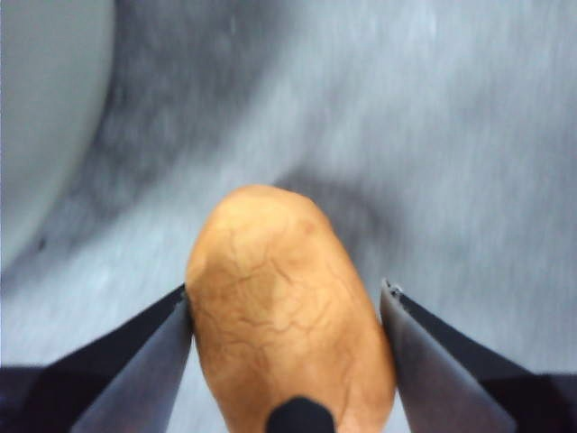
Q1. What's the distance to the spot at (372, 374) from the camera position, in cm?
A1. I'd say 9.8 cm.

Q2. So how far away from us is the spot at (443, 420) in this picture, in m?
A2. The spot at (443, 420) sits about 0.092 m away.

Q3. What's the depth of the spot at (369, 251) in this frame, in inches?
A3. Around 6.4 in.

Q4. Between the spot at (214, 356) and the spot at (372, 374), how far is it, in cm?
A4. Roughly 3.9 cm in a straight line.

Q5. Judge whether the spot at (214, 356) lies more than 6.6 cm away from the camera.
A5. yep

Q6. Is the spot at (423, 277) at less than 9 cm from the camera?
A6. nope

